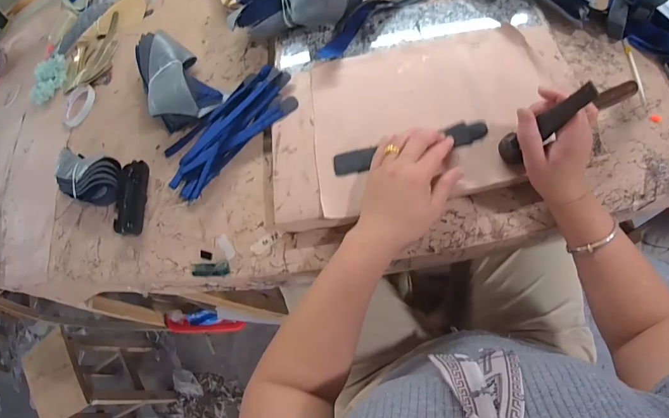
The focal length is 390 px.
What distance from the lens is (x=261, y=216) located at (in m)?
0.477

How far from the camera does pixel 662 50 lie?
1.250 ft

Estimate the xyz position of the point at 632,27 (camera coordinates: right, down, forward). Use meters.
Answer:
(0.417, -0.246, 0.387)

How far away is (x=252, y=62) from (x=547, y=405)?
0.570 meters

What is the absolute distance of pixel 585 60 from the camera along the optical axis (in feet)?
1.404

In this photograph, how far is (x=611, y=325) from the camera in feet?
1.037

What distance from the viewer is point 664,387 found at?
0.658ft

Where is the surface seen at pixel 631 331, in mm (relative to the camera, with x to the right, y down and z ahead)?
(285, 141, 297)

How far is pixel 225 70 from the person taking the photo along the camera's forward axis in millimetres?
576

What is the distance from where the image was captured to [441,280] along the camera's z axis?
0.838 metres

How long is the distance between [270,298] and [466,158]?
1.733 ft

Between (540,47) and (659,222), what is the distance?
16.97 inches

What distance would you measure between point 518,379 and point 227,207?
0.383 m

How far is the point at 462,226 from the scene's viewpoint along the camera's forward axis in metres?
0.413

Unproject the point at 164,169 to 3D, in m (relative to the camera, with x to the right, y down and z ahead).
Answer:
(-0.253, -0.048, 0.538)

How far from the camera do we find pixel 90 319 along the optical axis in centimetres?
128.9
